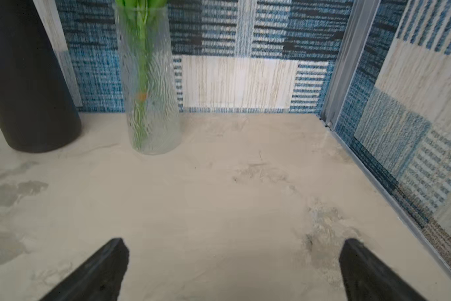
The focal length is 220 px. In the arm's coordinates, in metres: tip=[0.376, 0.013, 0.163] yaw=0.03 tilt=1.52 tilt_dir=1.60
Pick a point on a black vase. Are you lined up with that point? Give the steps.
Black vase: pixel (3, 32)
Spot straight below the gripper: below the image
Offset right in the image ≈ -0.271 m
Offset up in the image ≈ 0.225 m
Image right, in the arm's axes = (cos(yaw), sin(yaw)) = (cos(0.03), sin(0.03)) = (1.000, 0.030)
Image up, in the arm's axes = (-sin(yaw), cos(yaw)) = (-0.030, 1.000)
Move = offset right × image right + offset up × image up = -0.271 × (1.000, 0.030) + 0.225 × (-0.030, 1.000) = (-0.278, 0.217) m
New position = tip + move = (0.376, 0.013) + (-0.278, 0.217) = (0.098, 0.230) m
Distance to move = √((-0.278)² + 0.217²) = 0.353 m
Lined up (within 0.02 m)? 0.353 ≥ 0.02, so no
